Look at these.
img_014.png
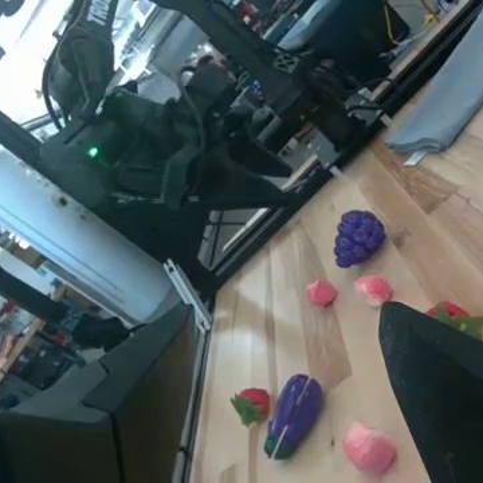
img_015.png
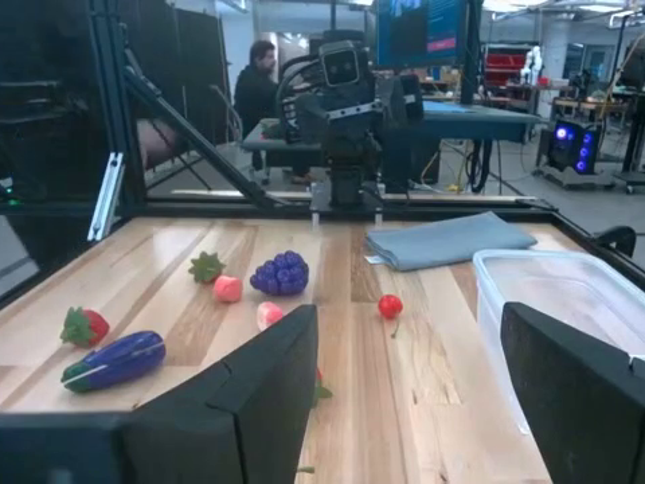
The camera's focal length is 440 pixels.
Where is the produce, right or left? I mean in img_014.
right
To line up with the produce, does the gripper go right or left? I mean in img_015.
left
